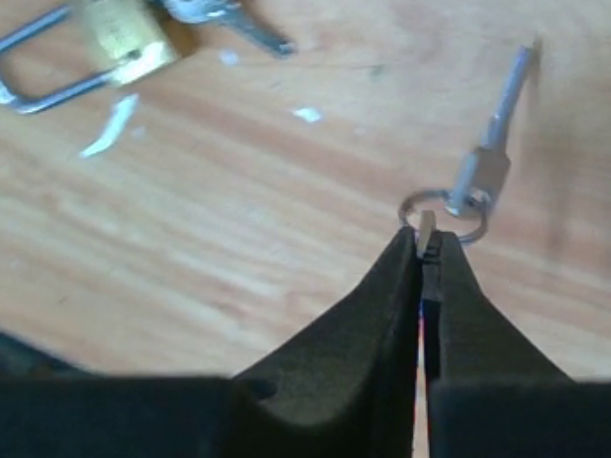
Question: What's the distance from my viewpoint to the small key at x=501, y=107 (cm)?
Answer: 17.4

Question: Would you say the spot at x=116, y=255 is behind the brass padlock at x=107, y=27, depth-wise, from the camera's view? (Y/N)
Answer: Y.

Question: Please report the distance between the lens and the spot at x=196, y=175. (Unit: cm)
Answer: 23.7

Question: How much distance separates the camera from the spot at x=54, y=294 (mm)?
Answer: 304

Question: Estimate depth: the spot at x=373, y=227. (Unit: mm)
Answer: 213

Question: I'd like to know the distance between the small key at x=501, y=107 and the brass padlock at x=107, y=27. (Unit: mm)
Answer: 106

